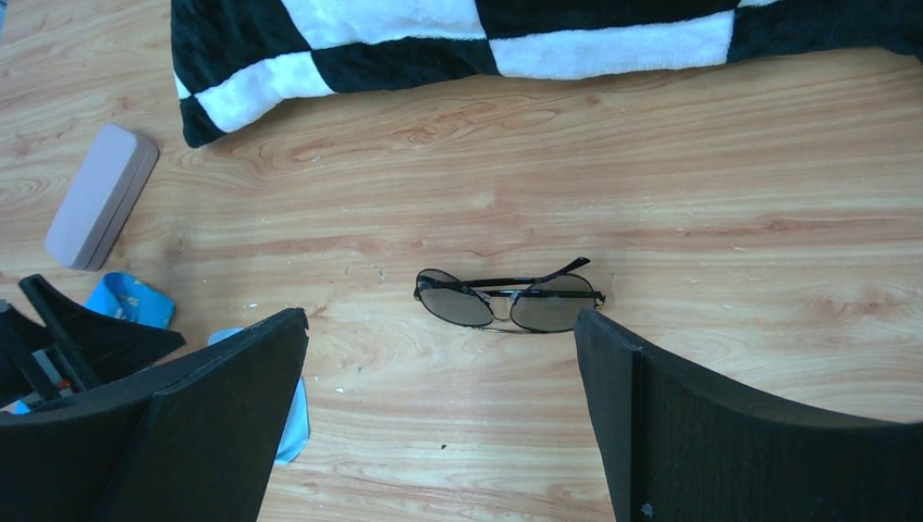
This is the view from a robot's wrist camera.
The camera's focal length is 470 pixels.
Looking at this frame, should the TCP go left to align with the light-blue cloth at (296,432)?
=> Yes
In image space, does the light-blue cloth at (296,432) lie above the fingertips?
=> No
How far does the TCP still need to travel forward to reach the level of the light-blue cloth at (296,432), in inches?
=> 2.5
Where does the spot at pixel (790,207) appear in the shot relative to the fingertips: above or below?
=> Above
